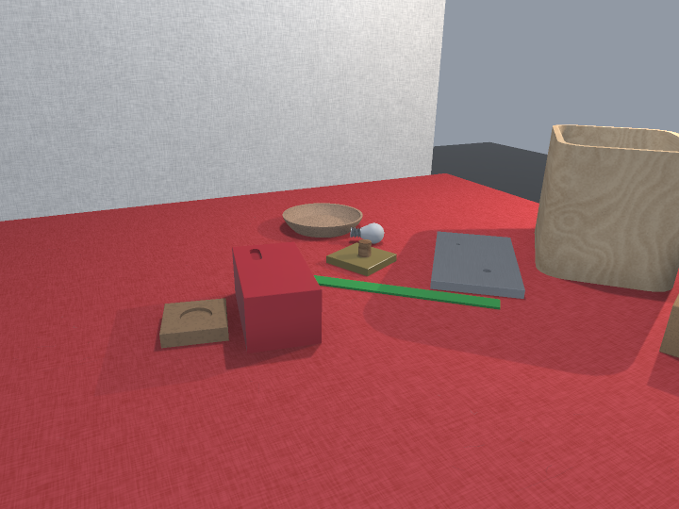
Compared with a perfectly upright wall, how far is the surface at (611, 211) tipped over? 0 deg
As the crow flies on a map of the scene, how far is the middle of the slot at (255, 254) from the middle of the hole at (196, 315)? 8.6 cm
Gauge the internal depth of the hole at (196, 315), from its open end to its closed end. 0.4 cm
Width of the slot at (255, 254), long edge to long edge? 1.2 cm
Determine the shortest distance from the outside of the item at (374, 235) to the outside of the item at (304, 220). 1.1 cm
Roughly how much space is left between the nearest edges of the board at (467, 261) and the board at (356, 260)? 5.4 cm
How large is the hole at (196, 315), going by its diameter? 3.4 cm
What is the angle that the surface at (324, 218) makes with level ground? 2 deg
